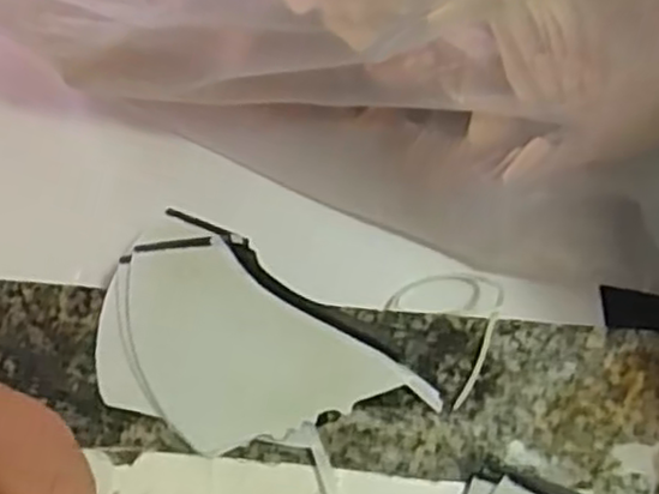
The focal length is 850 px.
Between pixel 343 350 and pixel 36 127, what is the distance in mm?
170

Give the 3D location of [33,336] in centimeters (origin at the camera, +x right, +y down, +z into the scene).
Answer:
(-9.8, 3.0, 27.6)

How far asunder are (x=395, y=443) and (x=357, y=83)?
12.2cm

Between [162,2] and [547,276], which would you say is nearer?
[162,2]

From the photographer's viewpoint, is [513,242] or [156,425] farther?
[513,242]

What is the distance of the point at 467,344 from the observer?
286mm

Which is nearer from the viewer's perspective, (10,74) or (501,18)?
(501,18)

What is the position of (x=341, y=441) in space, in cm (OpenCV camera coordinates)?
(0.4, 6.1, 26.8)

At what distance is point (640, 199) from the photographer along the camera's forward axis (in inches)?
12.11

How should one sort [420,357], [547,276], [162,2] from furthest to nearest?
[547,276]
[420,357]
[162,2]

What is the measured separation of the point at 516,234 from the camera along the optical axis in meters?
0.306

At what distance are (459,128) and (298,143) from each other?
0.216 ft

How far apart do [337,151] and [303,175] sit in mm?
20

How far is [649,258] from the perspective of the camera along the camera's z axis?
12.13 inches

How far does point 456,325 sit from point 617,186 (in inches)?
3.10

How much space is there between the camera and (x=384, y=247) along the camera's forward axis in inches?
13.20

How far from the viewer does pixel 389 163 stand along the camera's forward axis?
31.8 cm

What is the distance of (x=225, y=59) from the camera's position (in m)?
0.285

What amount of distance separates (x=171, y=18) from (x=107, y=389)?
0.391 feet

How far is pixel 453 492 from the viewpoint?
0.865ft

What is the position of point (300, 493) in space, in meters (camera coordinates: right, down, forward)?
(-0.009, 0.076, 0.260)

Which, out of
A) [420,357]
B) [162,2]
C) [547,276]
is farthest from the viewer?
[547,276]

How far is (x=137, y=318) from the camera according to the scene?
28.0 cm
